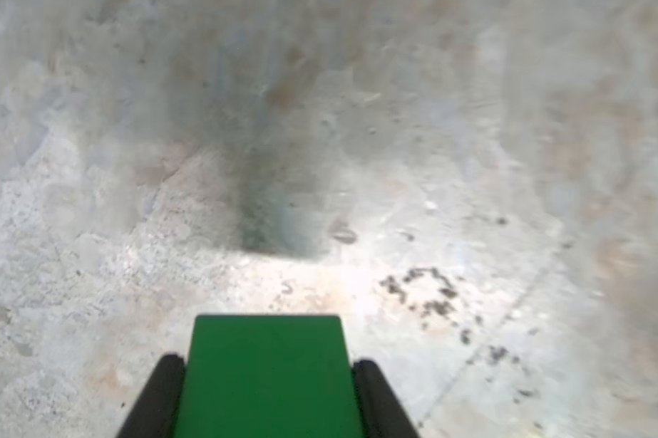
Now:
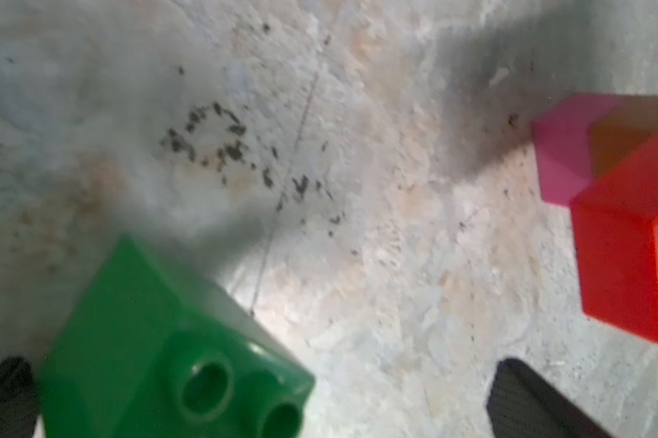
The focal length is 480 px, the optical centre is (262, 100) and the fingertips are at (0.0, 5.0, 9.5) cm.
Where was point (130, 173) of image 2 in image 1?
[351, 296]
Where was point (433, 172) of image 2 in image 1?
out of view
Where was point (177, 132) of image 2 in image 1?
[395, 280]
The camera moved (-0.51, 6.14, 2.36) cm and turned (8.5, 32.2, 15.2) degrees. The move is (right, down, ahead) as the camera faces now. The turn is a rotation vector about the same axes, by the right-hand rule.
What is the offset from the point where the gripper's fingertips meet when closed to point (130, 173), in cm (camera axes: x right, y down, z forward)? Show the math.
In image 1: (351, 296)
Lens distortion: small
With the camera's turn undone = (351, 296) rotated by (-8.5, -32.2, -15.2) degrees = (137, 396)
Disparity in y = 396 - 173 = 223 px
Pixels from centre = 396 - 100 = 296 px
Depth = (focal length · move down - pixels from centre · move ahead) / disparity = (480 · 6.14 - 296 · 2.36) / 223 = (2947.2 - 698.56) / 223 = 2248.64 / 223 = 10.1 cm
Right of the camera = (x - centre x) · depth / focal length = (130 - 262) · 10.1 / 480 = -2.8 cm
Down from the camera = (y - centre y) · depth / focal length = (173 - 100) · 10.1 / 480 = 1.5 cm
From the fingertips = (right, down, depth) - fingertips = (-2.8, 1.5, 10.1) - (0.0, 5.0, 9.5) = (-2.8, -3.5, 0.6) cm
Would the fingertips close on that exact spot? no
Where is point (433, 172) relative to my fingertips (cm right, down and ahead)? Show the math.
In image 1: out of view, so can't triangulate
Estimated depth ≈ 15.4 cm
Right of the camera = (x - centre x) · depth / focal length = (433 - 262) · 15.4 / 480 = 5.5 cm
Down from the camera = (y - centre y) · depth / focal length = (172 - 100) · 15.4 / 480 = 2.3 cm
From the fingertips = (right, down, depth) - fingertips = (5.5, 2.3, 15.4) - (0.0, 5.0, 9.5) = (5.5, -2.7, 5.9) cm
Would the fingertips close on that exact spot? no
